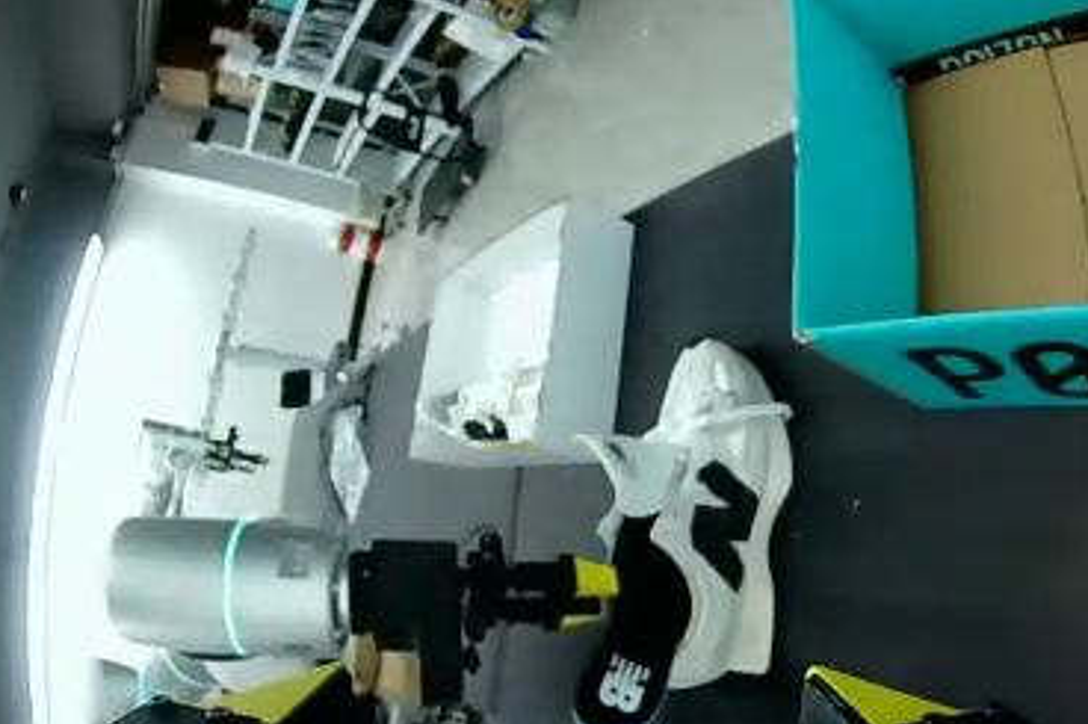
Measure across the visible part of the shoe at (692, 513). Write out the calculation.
True size ≈ 26.6 cm
Edges: (683, 354), (703, 684)
Size in pixels = sqrt((703 - 683)^2 + (684 - 354)^2) = 331 px
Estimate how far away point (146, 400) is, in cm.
393.2
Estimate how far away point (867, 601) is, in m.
0.410
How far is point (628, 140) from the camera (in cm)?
222.7
